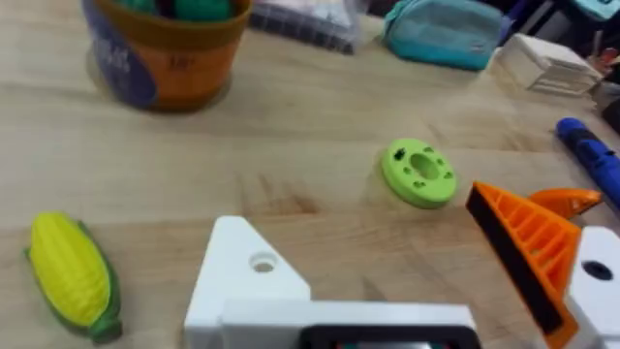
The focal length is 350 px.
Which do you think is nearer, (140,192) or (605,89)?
(140,192)

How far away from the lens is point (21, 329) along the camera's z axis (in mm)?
204

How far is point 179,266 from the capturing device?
25.7 cm

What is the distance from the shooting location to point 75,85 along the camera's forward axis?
31.9 cm

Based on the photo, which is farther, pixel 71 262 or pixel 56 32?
pixel 56 32

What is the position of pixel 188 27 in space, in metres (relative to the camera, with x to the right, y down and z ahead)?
(-0.089, -0.113, 0.265)

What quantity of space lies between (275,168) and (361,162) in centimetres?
10.6

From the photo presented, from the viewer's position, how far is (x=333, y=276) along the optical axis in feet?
0.97

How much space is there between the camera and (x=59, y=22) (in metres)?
0.36

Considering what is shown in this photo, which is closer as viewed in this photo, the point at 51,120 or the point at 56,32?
the point at 51,120

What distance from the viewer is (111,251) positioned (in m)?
0.25

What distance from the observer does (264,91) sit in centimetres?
41.1

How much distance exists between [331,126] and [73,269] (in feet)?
0.96

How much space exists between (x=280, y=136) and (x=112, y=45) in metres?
0.17

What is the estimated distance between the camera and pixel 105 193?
0.885 feet

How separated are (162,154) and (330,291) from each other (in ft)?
0.61

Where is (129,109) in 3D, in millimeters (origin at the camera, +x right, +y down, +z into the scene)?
(-164, -64, 325)

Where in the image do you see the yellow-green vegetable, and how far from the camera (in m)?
(72, 274), 0.200 m
